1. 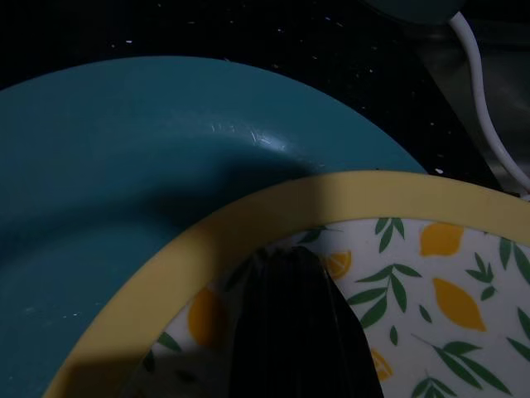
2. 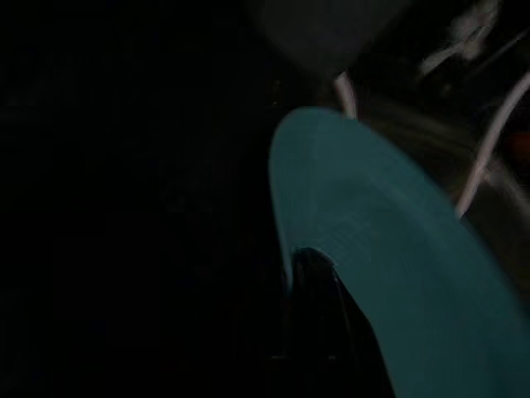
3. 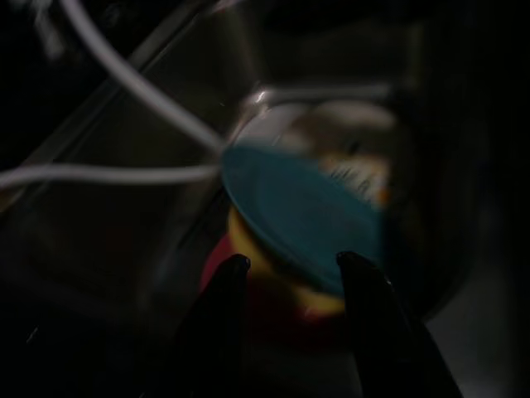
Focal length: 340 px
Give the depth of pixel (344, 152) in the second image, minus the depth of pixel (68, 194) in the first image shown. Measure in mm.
68

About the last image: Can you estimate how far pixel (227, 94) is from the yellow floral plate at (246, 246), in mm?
291

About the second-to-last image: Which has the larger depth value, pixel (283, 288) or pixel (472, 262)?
pixel (472, 262)

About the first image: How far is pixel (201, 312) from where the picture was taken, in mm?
83

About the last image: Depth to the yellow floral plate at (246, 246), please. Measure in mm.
284

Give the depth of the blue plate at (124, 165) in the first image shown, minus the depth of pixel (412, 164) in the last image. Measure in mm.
-270

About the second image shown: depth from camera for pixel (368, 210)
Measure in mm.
179

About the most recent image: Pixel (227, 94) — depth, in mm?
498

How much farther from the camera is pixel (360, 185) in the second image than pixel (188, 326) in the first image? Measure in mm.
100

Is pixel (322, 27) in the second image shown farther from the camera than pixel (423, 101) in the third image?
Nope

